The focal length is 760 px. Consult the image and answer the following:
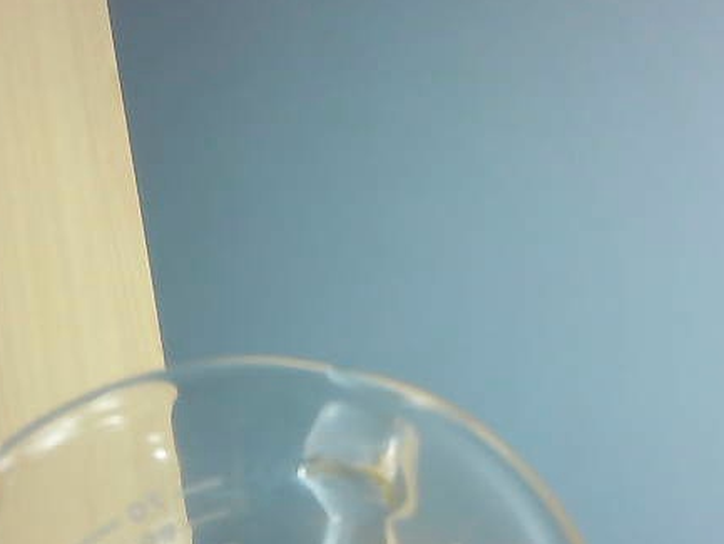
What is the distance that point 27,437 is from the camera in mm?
405

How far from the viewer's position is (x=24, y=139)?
0.45m

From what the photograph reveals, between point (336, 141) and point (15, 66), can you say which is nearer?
point (15, 66)

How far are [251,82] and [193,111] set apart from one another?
58 mm

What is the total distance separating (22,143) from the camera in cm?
45.1

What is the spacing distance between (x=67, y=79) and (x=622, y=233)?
16.45 inches

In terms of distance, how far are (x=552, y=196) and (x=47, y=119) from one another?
370mm

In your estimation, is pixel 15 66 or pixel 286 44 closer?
pixel 15 66

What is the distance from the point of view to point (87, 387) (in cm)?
46.2

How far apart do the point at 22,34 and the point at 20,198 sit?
10.7cm

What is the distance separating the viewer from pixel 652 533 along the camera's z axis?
25.21 inches

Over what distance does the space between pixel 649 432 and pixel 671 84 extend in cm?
28.0

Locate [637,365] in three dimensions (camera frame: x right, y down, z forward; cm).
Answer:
(22.8, 7.8, 62.7)

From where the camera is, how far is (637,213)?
592 millimetres

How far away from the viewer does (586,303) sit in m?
0.63

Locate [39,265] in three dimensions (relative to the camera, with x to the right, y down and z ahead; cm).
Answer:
(-18.7, -0.4, 44.3)

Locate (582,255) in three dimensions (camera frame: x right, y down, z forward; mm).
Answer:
(176, -13, 608)

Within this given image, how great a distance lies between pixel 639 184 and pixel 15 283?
0.44 metres

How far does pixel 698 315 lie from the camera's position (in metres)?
0.59

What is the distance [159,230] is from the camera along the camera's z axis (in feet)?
2.27
